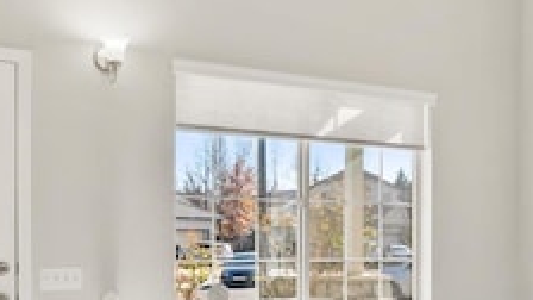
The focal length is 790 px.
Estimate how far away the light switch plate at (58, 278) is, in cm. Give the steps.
Edge pixels: (38, 280), (83, 279)
Real span: about 23.5 cm
Span in the image = sqrt((83 - 38)^2 + (280 - 279)^2) = 45 px
Depth = focal length * real span / span in the image = 790 * 23.5 / 45 = 412.6 cm
